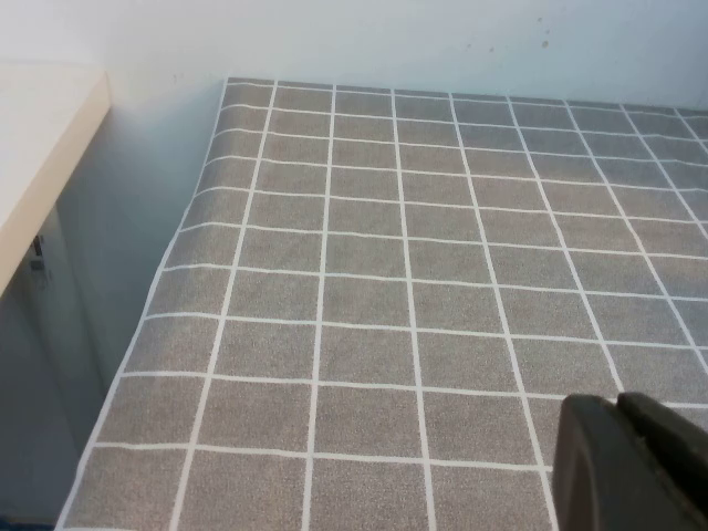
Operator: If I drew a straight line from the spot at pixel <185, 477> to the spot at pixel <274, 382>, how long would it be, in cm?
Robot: 6.1 cm
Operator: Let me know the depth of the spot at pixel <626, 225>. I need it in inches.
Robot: 17.3 in
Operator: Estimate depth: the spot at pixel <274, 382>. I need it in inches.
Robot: 12.4 in
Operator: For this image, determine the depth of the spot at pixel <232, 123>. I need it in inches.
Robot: 20.2 in
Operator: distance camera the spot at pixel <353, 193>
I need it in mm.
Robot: 449 mm
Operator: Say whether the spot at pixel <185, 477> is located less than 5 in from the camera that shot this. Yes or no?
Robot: no
